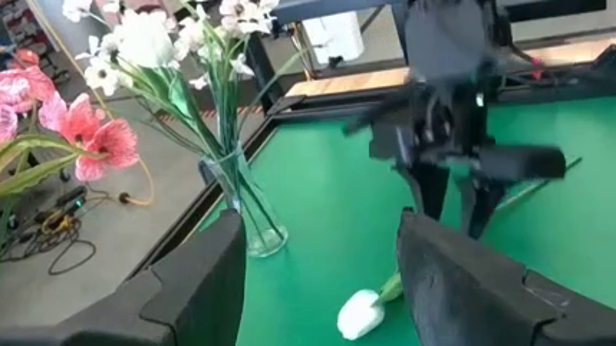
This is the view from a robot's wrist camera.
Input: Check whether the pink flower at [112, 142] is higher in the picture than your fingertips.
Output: Yep.
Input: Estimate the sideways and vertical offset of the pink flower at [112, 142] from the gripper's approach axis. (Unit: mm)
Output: Left: 94mm / down: 20mm.
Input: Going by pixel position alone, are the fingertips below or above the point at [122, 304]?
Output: Above.
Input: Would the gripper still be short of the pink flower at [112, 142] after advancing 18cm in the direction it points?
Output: Nope.
